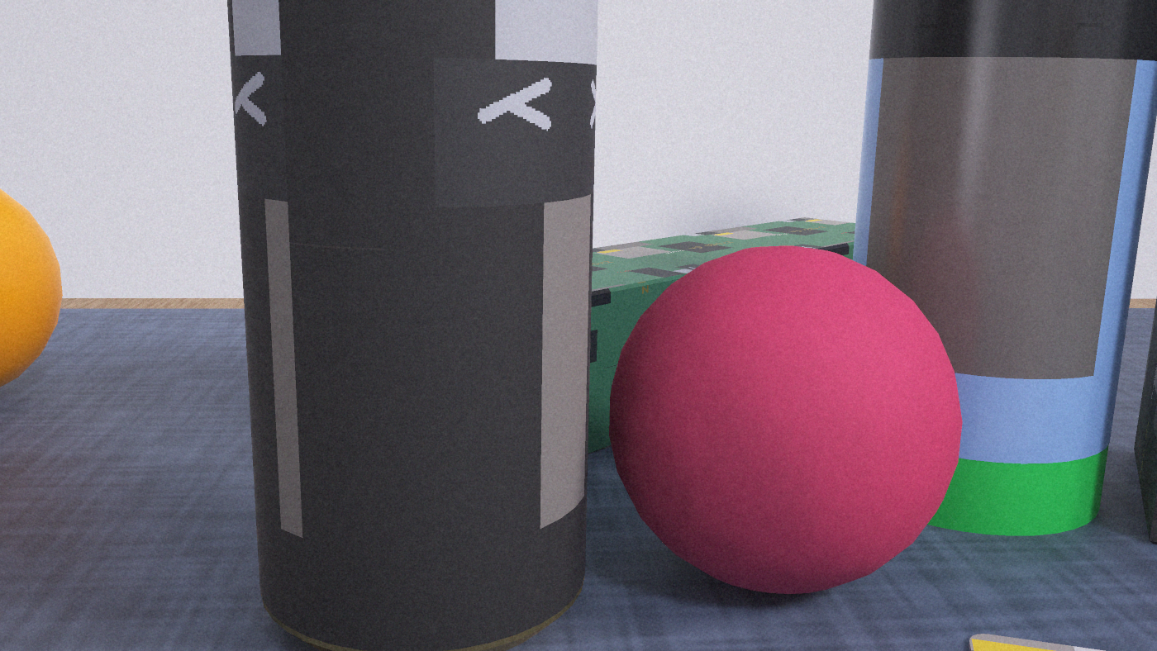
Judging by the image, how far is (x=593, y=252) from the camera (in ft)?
0.938

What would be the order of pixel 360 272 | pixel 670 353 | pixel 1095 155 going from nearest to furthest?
pixel 360 272 → pixel 670 353 → pixel 1095 155

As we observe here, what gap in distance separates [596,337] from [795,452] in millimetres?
92

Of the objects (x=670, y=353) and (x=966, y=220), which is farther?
(x=966, y=220)

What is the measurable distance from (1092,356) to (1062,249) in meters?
0.023

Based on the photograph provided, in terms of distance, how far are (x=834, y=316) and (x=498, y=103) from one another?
0.059m

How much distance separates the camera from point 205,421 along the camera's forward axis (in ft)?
0.846

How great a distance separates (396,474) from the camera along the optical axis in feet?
0.457

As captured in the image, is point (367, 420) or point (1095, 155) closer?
point (367, 420)

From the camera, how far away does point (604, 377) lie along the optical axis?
238 millimetres

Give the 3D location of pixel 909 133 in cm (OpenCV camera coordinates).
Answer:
(6.3, -3.7, 19.5)

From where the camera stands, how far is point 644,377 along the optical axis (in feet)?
0.527

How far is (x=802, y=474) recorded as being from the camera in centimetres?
14.7

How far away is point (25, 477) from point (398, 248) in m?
0.136

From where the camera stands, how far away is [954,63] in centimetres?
18.7

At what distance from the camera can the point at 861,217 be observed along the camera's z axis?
0.698 feet

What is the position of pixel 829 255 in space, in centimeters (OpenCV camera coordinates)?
(4.1, -1.1, 16.6)

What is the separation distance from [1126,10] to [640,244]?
14.8 cm

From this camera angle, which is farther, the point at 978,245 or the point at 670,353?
the point at 978,245

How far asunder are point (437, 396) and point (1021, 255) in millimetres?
114

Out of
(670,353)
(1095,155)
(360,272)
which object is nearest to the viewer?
(360,272)

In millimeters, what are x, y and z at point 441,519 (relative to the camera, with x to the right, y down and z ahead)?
(-19, 27, 142)

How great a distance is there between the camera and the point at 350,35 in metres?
0.127
